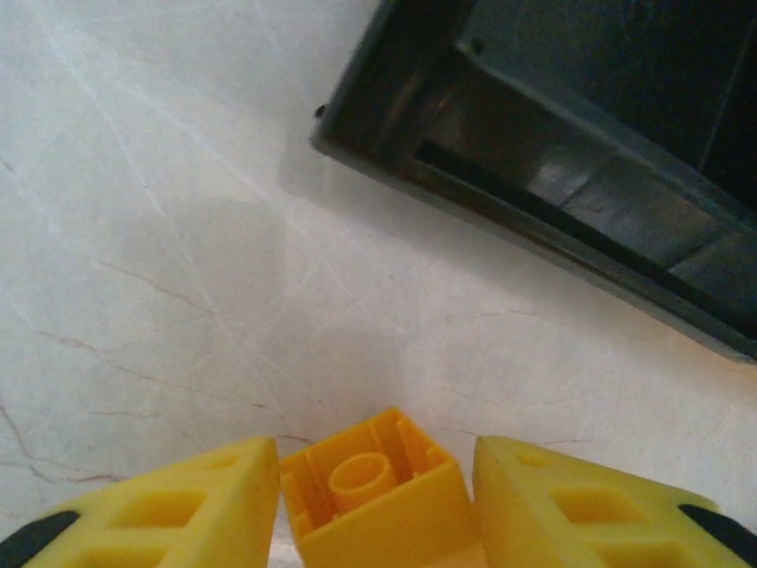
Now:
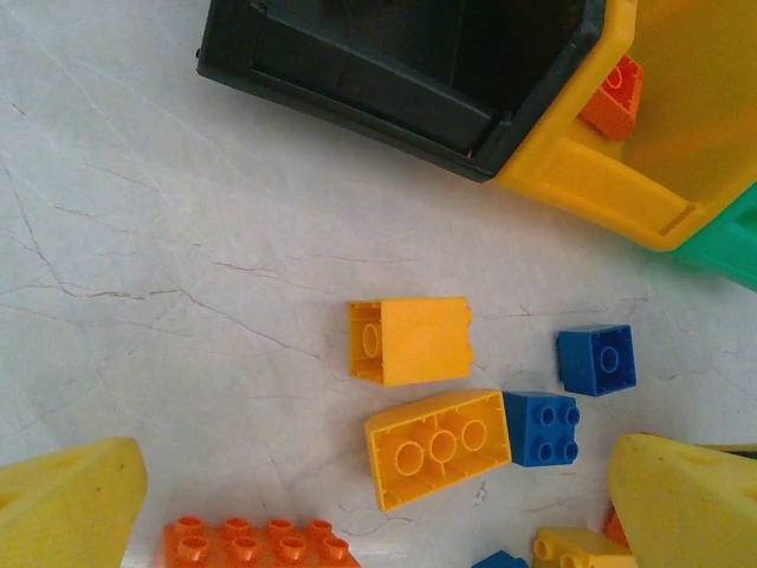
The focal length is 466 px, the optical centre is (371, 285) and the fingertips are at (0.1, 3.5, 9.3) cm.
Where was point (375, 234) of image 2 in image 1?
[536, 398]
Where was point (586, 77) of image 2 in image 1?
out of view
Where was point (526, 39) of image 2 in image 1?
out of view
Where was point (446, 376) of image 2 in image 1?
out of view
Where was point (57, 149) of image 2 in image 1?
[57, 233]
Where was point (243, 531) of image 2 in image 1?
out of view
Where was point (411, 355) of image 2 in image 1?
out of view
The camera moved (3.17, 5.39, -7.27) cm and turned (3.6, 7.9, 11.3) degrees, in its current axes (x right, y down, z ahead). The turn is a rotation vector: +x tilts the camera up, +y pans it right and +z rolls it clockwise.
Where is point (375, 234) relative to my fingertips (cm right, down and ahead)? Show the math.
In image 1: (536, 398)
Lens distortion: small
With the camera's turn undone = (536, 398) rotated by (-3.6, -7.9, -11.3) degrees = (490, 396)
Disparity in y = 396 - 234 = 162 px
Pixels from centre = 396 - 285 = 111 px
Depth = (focal length * move down - pixels from centre * move ahead) / disparity = (466 * 5.39 - 111 * (-7.27)) / 162 = (2511.74 - (-806.97)) / 162 = 3318.71 / 162 = 20.5 cm
Right of the camera = (x - centre x) * depth / focal length = (375 - 371) * 20.5 / 466 = 0.2 cm
Down from the camera = (y - centre y) * depth / focal length = (234 - 285) * 20.5 / 466 = -2.2 cm
From the fingertips = (right, down, depth) - fingertips = (0.2, -2.2, 20.5) - (0.1, 3.5, 9.3) = (0.1, -5.7, 11.2) cm
Is that point where the fingertips would close? no
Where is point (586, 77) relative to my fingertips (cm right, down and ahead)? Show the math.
In image 1: out of view, so can't triangulate
Estimated depth: about 16.5 cm
Right of the camera: about 7.7 cm
Down from the camera: about -7.5 cm
From the fingertips = (right, down, depth) - fingertips = (7.7, -7.5, 16.5) - (0.1, 3.5, 9.3) = (7.6, -11.0, 7.2) cm
Is that point where the fingertips would close? no
